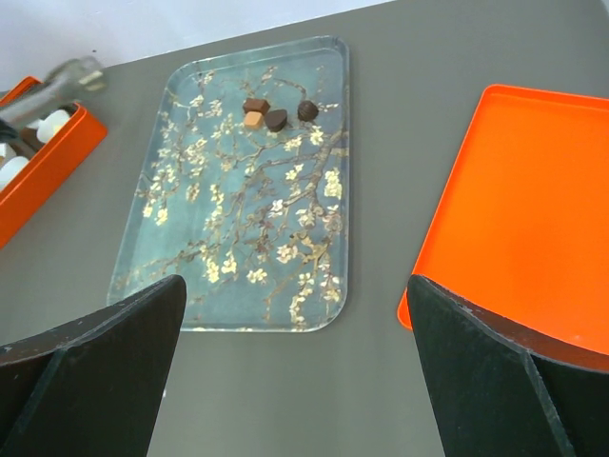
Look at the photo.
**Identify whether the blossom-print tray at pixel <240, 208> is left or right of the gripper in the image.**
Left, judging by the image.

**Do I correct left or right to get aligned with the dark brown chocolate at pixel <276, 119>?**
Left, that's it.

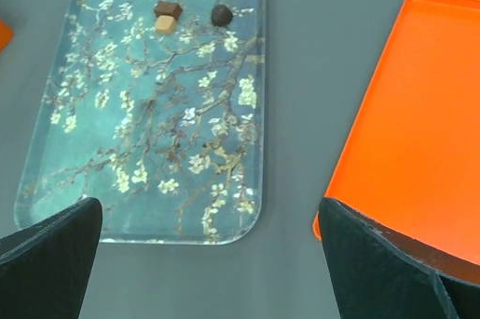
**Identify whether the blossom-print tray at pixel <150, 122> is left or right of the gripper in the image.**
Left, judging by the image.

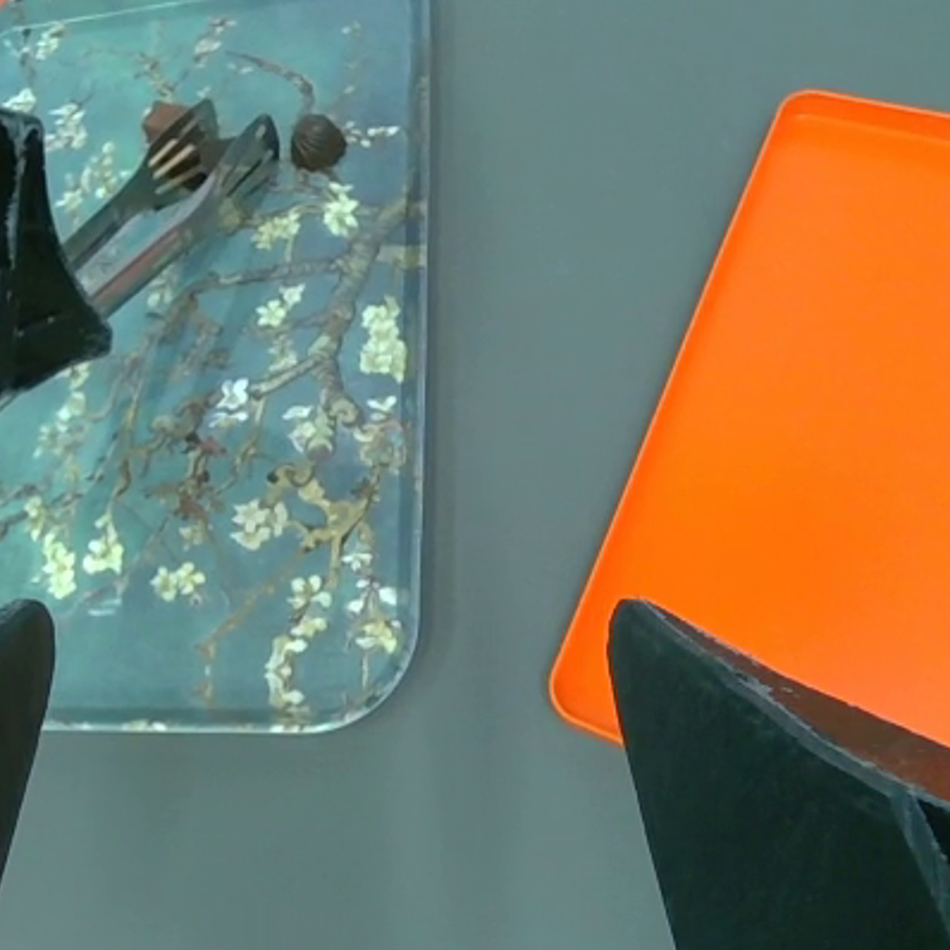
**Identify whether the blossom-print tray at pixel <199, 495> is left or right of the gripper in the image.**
Left, judging by the image.

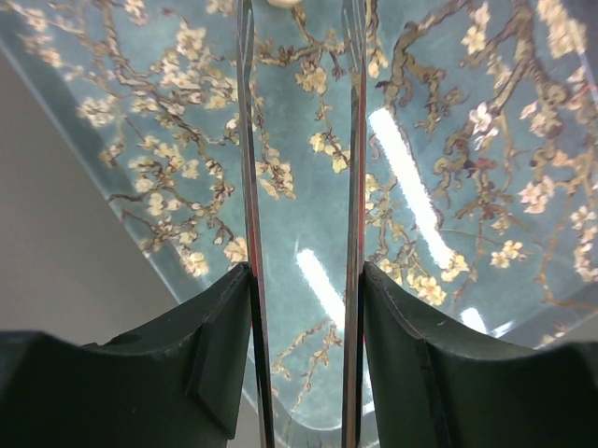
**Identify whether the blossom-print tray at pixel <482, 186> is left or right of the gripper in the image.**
Right, judging by the image.

